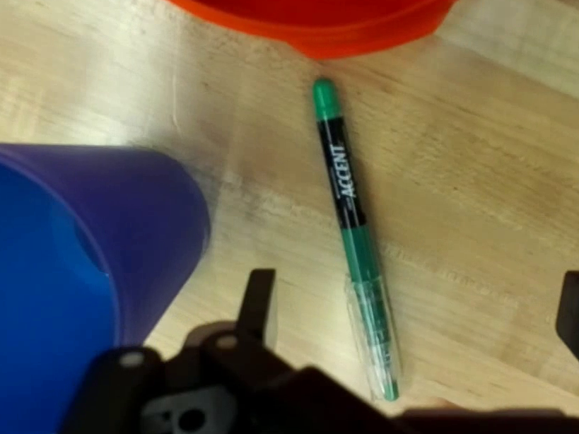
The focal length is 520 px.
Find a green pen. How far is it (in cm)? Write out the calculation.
Location: (347, 184)
Edges: (328, 78), (385, 399)
Size in pixels = √((385 - 328)² + (399 - 78)²) = 326 px
True size ≈ 13.0 cm
Depth = focal length × true size / size in pixels = 520 × 13.0 / 326 = 20.7 cm
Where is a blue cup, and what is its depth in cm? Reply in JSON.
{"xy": [154, 197], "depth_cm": 16.8}
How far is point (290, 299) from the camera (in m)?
0.222
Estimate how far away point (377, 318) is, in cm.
20.7
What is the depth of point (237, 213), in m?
0.216
